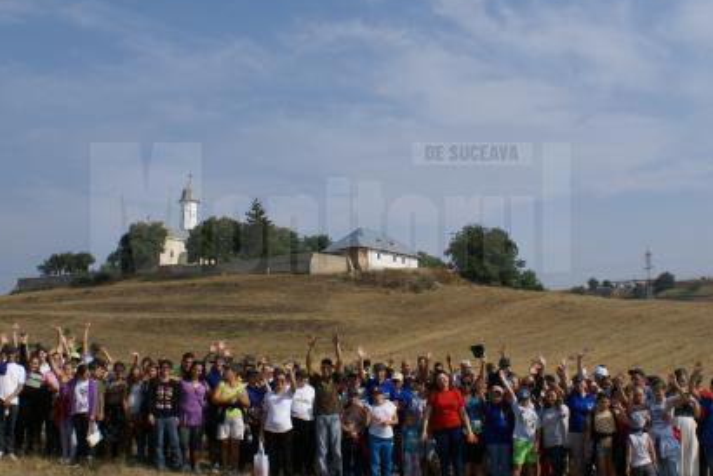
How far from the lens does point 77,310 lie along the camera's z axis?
2445 inches

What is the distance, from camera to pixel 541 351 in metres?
40.7

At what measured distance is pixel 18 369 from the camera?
44.3 ft

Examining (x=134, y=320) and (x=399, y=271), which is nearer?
(x=134, y=320)

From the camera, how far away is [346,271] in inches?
3028

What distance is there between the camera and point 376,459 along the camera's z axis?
13348 millimetres

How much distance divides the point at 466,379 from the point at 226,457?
4.06 m

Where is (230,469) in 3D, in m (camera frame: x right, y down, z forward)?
(-2.03, 3.74, 14.00)

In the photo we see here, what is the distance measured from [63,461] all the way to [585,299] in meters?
53.8

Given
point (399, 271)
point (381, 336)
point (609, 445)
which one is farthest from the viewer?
point (399, 271)

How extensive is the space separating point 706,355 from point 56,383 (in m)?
31.1

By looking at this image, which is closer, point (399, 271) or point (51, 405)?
point (51, 405)

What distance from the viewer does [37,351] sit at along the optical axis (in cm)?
1435

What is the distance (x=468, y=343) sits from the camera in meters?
44.7

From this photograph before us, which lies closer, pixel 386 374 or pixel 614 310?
pixel 386 374

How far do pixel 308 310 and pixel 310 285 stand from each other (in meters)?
10.4

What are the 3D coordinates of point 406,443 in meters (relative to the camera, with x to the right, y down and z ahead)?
(0.77, 3.21, 13.59)

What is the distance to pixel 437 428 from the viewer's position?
42.9ft

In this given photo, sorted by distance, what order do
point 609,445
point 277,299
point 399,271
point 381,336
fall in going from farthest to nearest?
point 399,271 → point 277,299 → point 381,336 → point 609,445

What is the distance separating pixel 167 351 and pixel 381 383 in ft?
97.1

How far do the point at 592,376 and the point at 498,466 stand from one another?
3257mm

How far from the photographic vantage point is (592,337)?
4532cm

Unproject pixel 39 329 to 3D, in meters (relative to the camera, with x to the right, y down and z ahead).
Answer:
(-18.54, 5.35, 50.17)
